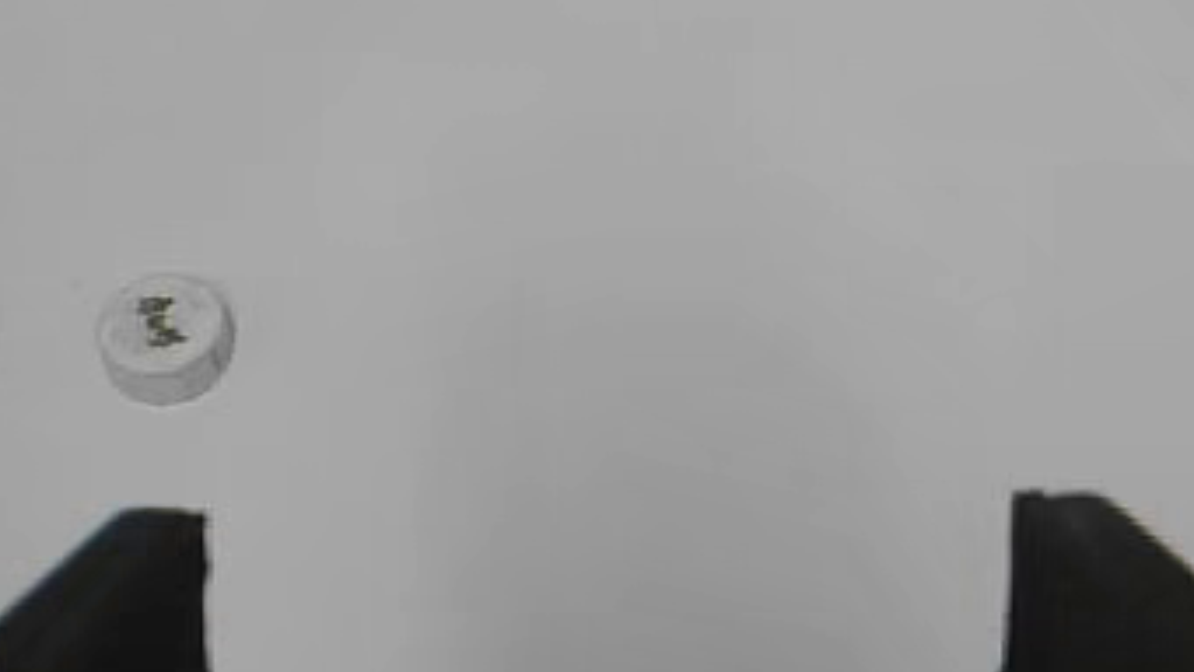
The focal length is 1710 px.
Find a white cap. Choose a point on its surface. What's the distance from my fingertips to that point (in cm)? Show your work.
Where the fingertips would meet: at (614, 628), depth ≈ 12.1 cm
White cap: at (169, 330), depth ≈ 39.7 cm
Ahead = object depth - fingertip depth = 39.7 - 12.1 = 27.6 cm
Right of the fingertips ≈ -10.5 cm
Down from the fingertips ≈ -1.1 cm
Straight-line distance = √(ahead² + right² + down²) = √(27.6² + (-10.5)² + (-1.1)²) = 29.6 cm
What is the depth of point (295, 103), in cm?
45.5
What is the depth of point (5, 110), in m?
0.448
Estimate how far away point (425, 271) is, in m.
0.425
